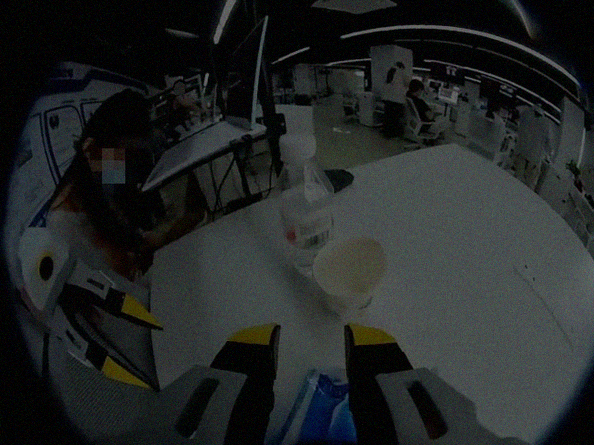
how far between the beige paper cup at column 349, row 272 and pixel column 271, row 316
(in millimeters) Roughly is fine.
The distance of the beige paper cup at column 349, row 272 from pixel column 271, row 316 is about 112 mm.
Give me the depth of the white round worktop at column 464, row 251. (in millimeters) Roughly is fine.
The depth of the white round worktop at column 464, row 251 is 252 mm.
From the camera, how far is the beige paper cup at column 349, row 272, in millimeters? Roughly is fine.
The beige paper cup at column 349, row 272 is at a depth of 191 mm.
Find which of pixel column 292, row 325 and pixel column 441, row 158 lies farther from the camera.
Looking at pixel column 292, row 325 and pixel column 441, row 158, the one further back is pixel column 441, row 158.
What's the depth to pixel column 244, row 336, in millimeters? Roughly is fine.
The depth of pixel column 244, row 336 is 82 mm.
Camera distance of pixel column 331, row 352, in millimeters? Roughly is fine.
The photo places pixel column 331, row 352 at a depth of 183 mm.
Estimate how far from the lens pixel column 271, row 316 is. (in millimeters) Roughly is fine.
Looking through the camera, pixel column 271, row 316 is about 223 mm away.
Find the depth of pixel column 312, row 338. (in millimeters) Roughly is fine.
The z-distance from the camera to pixel column 312, row 338 is 198 mm.
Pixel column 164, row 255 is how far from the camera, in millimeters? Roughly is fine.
Pixel column 164, row 255 lies at roughly 325 mm from the camera.
